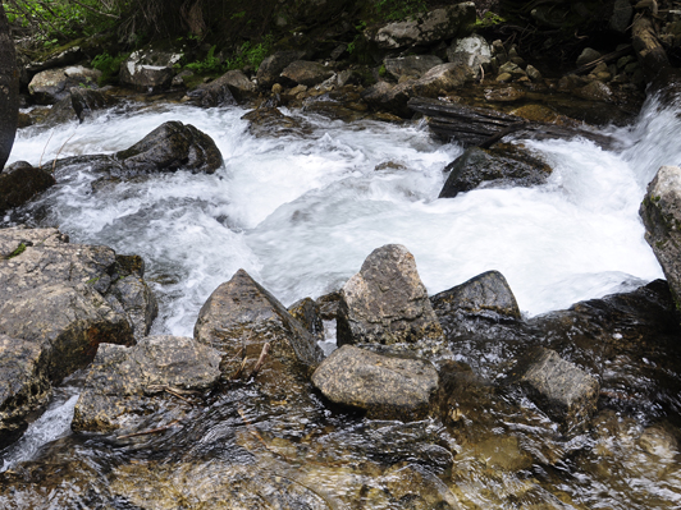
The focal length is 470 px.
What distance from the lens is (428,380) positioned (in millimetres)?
3084

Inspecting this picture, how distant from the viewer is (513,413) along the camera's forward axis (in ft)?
10.4

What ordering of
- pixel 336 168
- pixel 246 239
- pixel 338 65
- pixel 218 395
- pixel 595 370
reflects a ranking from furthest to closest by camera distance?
pixel 338 65 → pixel 336 168 → pixel 246 239 → pixel 595 370 → pixel 218 395

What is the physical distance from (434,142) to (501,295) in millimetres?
4895

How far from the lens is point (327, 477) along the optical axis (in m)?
2.53

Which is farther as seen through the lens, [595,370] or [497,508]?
[595,370]

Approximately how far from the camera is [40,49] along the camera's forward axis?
49.7 ft

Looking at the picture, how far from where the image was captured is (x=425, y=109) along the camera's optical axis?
28.0 feet

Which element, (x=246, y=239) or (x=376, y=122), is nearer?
(x=246, y=239)

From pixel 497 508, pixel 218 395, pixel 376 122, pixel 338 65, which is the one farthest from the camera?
pixel 338 65

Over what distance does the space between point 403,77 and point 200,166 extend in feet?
18.3

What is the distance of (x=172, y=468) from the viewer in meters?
2.53

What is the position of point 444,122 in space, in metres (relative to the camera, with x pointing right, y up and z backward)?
(1.83, 2.35, -8.28)

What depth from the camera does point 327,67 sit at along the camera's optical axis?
482 inches

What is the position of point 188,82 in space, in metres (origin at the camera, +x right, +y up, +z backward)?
(-4.40, 5.00, -13.31)

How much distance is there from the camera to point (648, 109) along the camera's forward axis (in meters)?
8.24

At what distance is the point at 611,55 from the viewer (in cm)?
1036

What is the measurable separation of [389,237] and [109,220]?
3.92 metres

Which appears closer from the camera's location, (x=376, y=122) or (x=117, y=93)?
(x=376, y=122)

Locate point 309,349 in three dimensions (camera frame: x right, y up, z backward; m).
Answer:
(-0.26, -0.77, -3.79)

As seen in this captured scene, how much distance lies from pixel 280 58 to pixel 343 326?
10.5m

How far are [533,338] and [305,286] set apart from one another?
2426mm

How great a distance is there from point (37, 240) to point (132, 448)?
2988 mm
